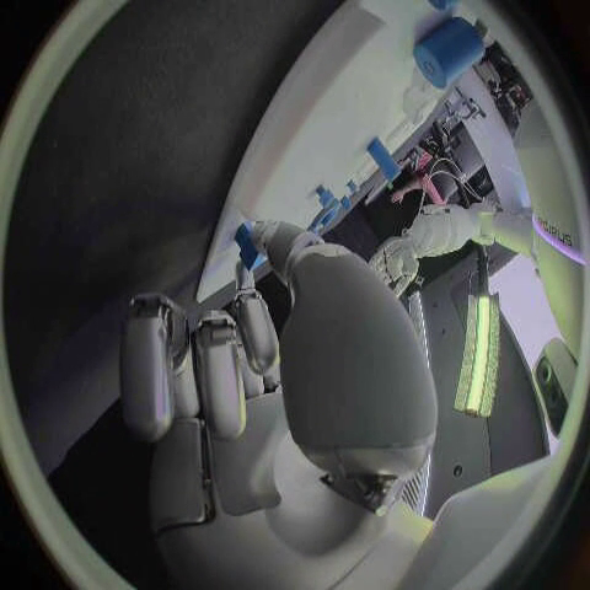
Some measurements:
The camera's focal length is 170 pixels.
1. does the spot at (271, 165) sit further than 3 cm away from the lens
Return a boolean.
True
2. I need the actual distance from the spot at (371, 139) to the spot at (271, 165), not the on-screen one.
Approximately 11.6 cm
3. how far is it the spot at (278, 146) to the spot at (358, 145)
Approximately 9.1 cm
4. between the spot at (393, 250) and the spot at (278, 146) which is further from camera
The spot at (393, 250)
5. Could you estimate how much farther the spot at (371, 139) is from the camera than the spot at (188, 183)?
Approximately 5.4 cm
